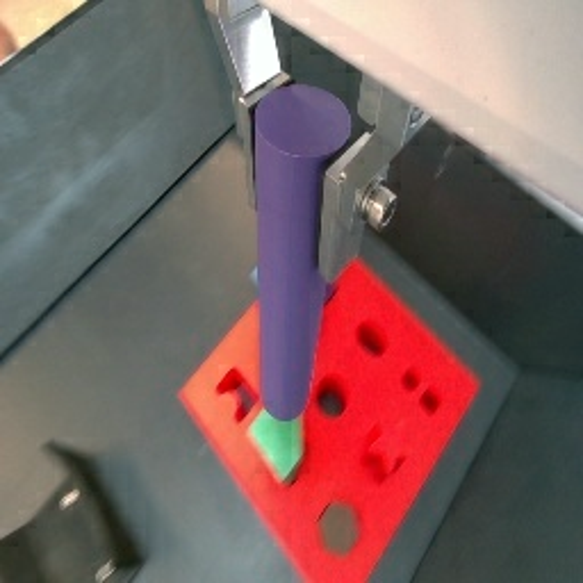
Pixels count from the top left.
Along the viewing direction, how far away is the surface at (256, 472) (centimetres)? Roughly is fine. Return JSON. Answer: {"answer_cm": 36}
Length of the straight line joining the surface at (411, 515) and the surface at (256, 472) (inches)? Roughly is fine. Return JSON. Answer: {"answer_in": 7}
